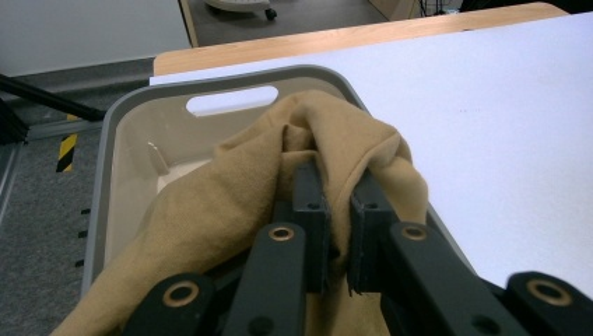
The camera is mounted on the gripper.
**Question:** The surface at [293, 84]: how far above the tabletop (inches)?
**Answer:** ~3.0in

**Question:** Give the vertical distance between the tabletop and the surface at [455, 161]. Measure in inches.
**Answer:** ~0.0in

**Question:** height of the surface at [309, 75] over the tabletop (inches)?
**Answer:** ~3.3in

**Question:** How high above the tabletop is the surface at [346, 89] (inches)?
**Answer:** ~3.5in

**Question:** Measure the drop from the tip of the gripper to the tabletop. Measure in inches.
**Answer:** ~6.2in

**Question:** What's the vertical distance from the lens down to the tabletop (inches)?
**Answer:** ~9.8in

